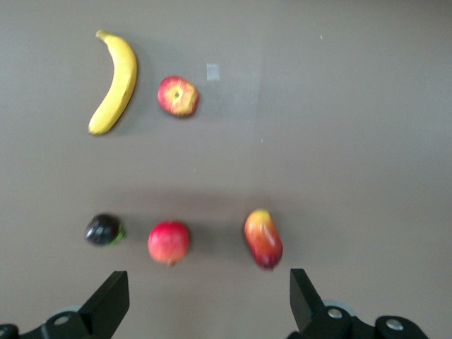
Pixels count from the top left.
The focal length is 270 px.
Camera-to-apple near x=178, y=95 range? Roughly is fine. 47 centimetres.
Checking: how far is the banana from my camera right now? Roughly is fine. 49 centimetres.
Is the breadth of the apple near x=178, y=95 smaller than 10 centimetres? Yes.
